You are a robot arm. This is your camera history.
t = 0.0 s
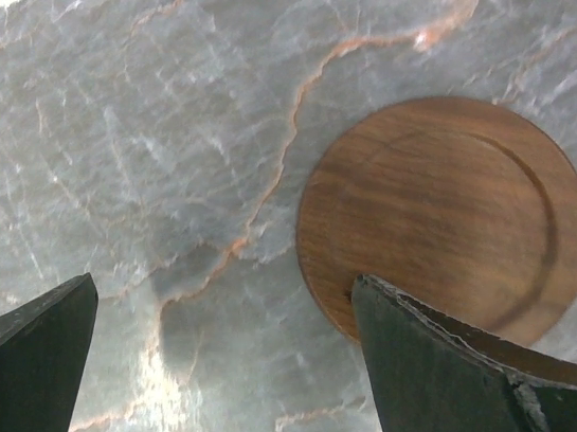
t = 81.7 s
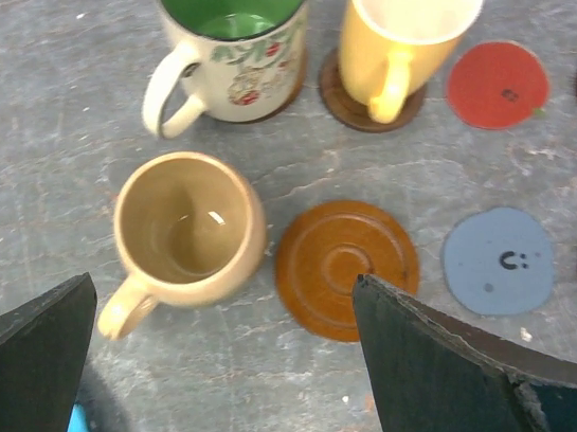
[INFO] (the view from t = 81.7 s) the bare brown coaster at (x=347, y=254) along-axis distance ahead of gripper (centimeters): 12.9
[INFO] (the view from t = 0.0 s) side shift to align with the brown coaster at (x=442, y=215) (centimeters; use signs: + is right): 7.1
